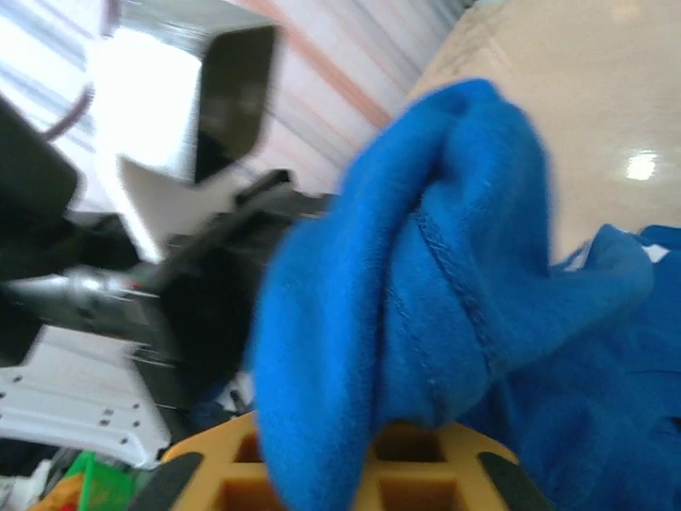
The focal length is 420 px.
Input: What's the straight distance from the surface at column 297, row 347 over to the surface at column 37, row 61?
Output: 70.2 cm.
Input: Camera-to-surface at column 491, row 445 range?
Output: 6.5 cm.
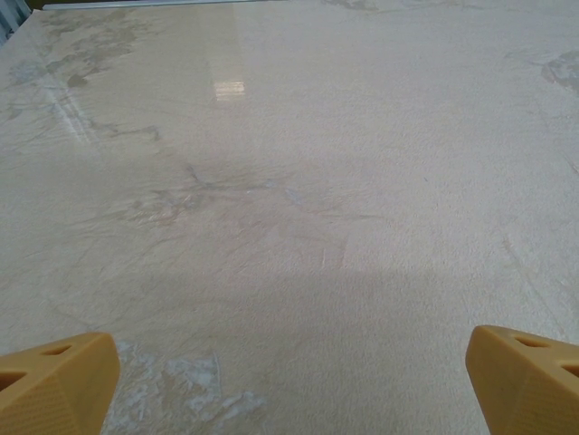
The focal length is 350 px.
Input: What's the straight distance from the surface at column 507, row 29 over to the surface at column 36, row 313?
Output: 39.6 cm.
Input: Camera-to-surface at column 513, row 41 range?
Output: 29.0 cm.
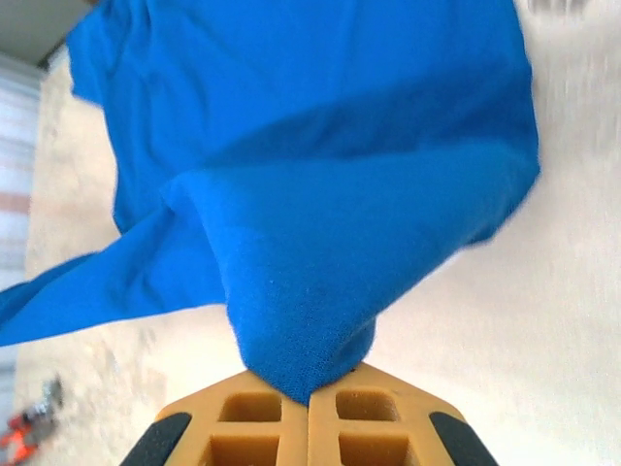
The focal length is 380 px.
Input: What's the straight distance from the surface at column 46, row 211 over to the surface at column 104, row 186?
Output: 20.1 cm.
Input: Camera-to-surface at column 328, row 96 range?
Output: 28.4 cm.
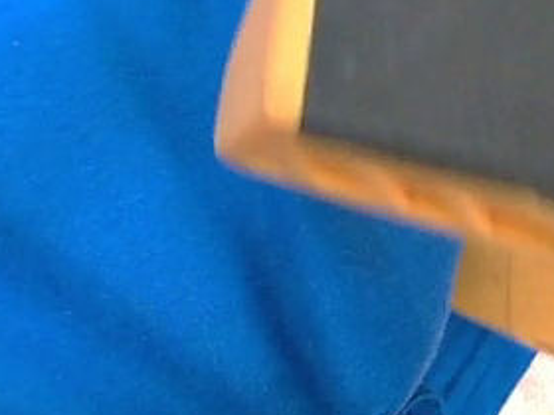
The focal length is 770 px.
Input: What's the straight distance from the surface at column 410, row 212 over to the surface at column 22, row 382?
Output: 16.1 cm.
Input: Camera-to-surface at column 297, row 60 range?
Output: 7.8 cm.
